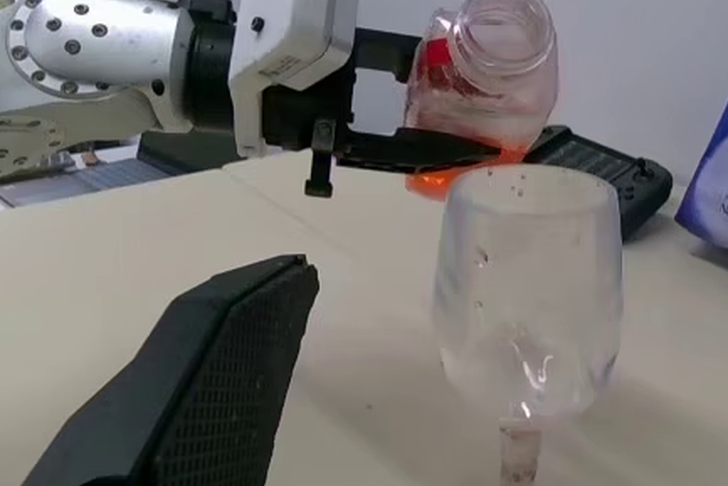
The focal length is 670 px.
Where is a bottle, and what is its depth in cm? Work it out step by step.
Position in the image: (485, 69)
Edges: (424, 39), (556, 93)
Span in pixels = √((556 − 424)² + (93 − 39)²) = 143 px
Physical span ≈ 5.7 cm
Distance from the camera = focal length × physical span ÷ span in pixels = 670 × 5.7 ÷ 143 = 26.7 cm
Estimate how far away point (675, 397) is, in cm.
39.1
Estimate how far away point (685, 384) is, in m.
0.405
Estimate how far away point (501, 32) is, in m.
0.252
